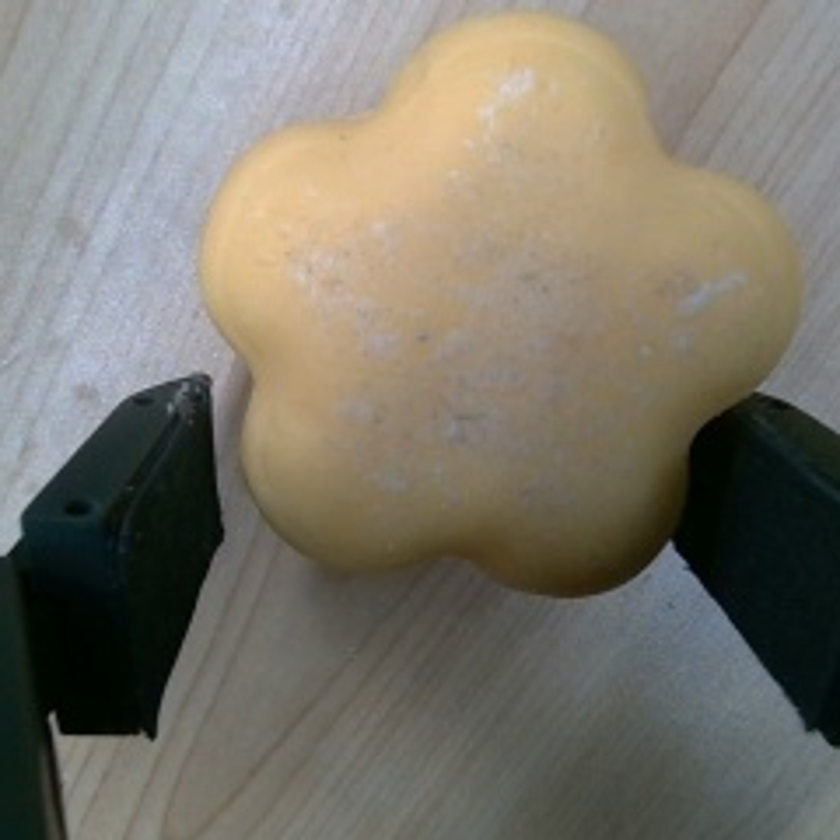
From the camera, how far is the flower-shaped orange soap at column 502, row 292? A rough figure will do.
7 cm
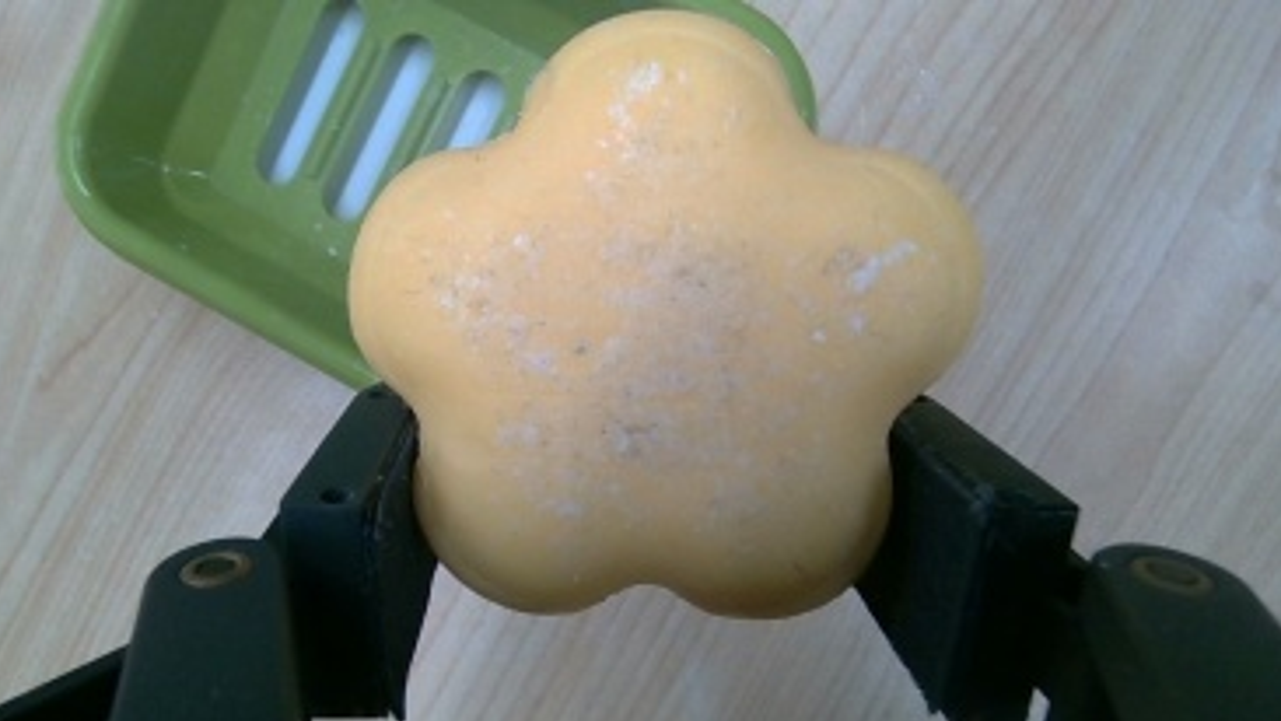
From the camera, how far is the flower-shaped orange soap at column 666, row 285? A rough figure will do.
7 cm
